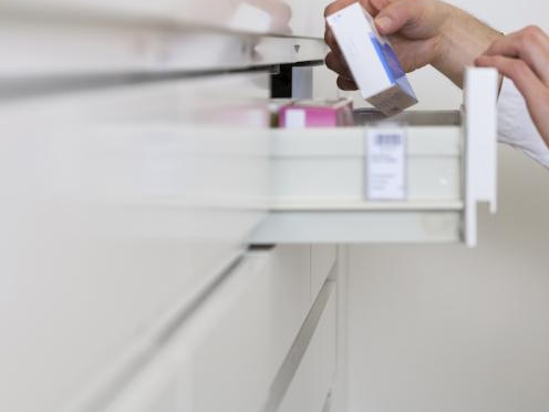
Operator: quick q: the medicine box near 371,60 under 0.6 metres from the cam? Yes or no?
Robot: No
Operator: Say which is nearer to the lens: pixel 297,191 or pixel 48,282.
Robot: Pixel 48,282
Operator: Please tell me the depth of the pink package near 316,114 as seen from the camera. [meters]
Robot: About 1.139 metres
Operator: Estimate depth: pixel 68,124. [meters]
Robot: About 0.747 metres
